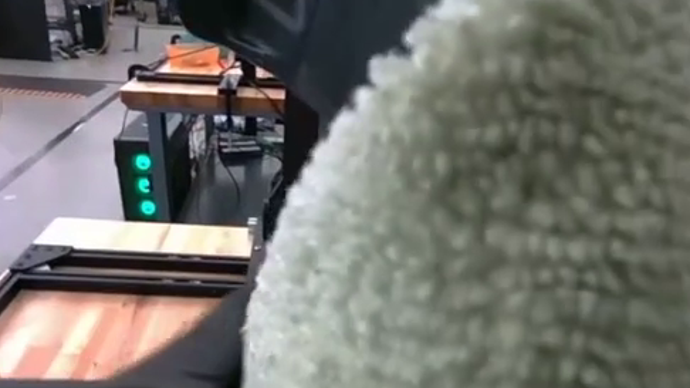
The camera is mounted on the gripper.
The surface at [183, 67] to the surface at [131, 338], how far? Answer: They're about 1.485 m apart.
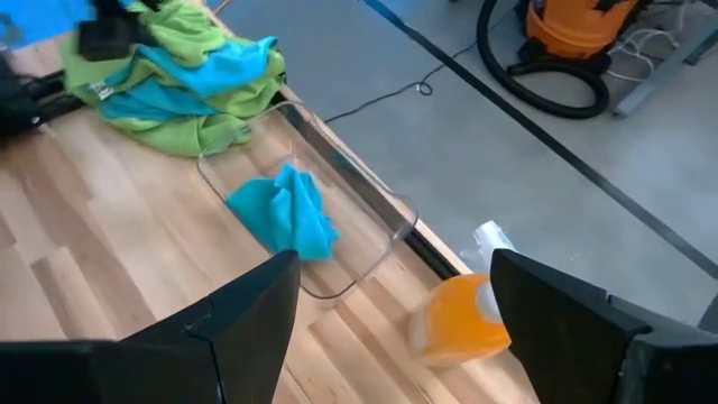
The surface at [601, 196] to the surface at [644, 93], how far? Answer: They're about 0.729 m apart.
